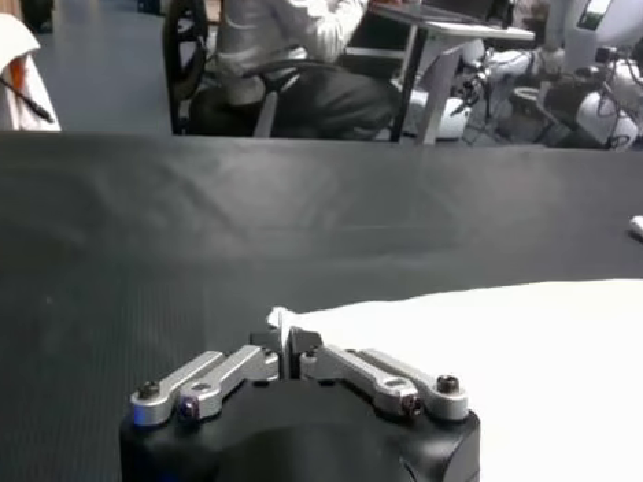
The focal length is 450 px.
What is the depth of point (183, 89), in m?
1.527
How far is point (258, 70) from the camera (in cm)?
136.0
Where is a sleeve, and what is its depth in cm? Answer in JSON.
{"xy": [322, 26], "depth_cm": 127.0}
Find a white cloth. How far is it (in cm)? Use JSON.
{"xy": [575, 356], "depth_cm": 24.4}
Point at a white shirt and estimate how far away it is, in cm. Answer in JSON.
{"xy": [283, 23], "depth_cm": 133.1}
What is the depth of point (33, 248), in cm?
28.0
